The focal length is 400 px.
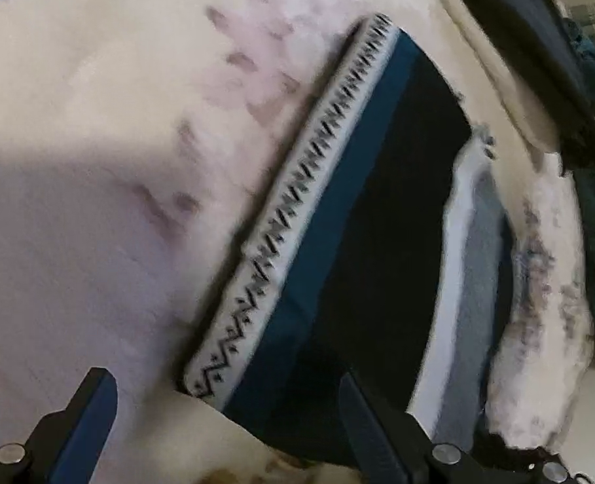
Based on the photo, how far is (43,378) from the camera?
0.126 meters

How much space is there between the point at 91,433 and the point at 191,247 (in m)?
0.101

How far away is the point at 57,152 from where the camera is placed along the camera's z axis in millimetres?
133

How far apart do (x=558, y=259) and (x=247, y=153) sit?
2.035 feet

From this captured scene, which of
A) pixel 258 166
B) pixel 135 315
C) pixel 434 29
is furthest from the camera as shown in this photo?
pixel 434 29

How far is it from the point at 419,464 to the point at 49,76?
0.585 ft

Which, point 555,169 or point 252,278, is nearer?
point 252,278

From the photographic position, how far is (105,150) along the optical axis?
14.6cm

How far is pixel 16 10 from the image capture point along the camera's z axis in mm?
117

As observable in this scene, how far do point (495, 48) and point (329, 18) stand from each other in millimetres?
271

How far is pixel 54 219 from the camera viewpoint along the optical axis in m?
0.132

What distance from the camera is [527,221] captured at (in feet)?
1.570

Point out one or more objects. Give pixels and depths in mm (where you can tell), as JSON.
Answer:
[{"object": "folded garment", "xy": [360, 241]}, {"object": "floral blanket", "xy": [40, 97], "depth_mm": 127}, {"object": "dark folded cloth", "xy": [524, 38], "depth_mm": 347}]

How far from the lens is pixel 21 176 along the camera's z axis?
4.86 inches

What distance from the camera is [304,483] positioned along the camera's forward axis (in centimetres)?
21.4

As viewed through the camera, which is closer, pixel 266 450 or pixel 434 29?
pixel 266 450

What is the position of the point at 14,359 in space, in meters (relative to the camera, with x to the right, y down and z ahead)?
(-0.105, 0.044, 0.119)

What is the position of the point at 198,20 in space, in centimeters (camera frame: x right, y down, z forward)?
(-4.5, -11.1, 17.4)
